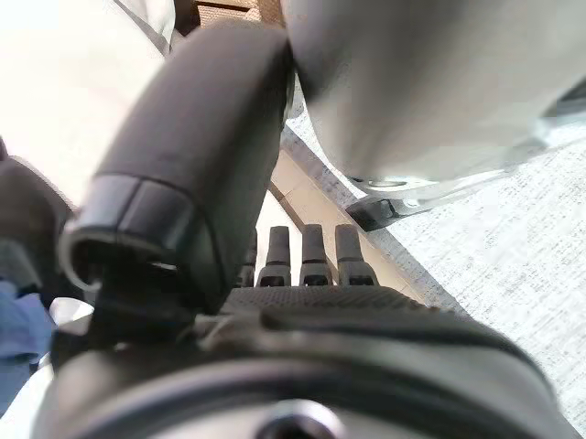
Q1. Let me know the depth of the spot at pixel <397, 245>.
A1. ~66 centimetres.

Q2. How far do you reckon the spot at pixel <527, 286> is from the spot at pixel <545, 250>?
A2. ~8 centimetres.

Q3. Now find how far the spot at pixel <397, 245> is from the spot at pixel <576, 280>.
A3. ~34 centimetres.

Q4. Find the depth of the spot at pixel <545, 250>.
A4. ~57 centimetres.

